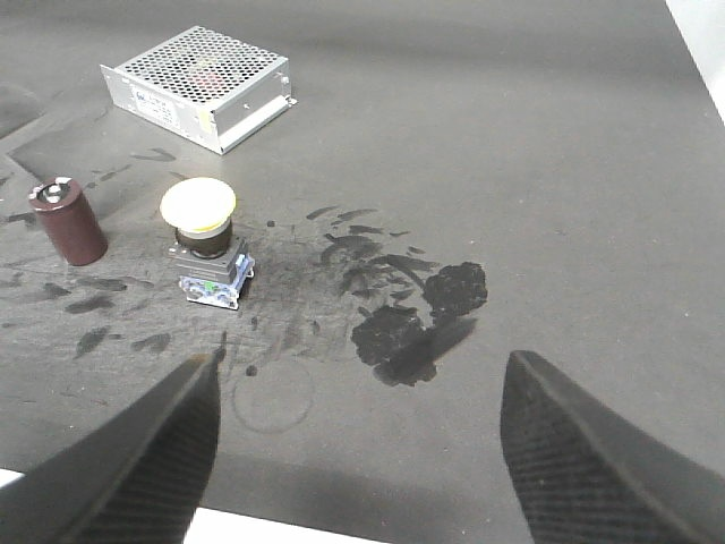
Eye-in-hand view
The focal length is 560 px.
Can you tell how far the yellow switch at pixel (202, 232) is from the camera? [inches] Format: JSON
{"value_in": 11.7}
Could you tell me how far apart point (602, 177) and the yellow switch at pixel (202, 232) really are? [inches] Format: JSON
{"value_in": 12.0}
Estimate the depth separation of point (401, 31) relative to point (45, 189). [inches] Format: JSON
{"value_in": 10.2}
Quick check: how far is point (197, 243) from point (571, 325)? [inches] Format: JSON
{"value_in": 8.8}
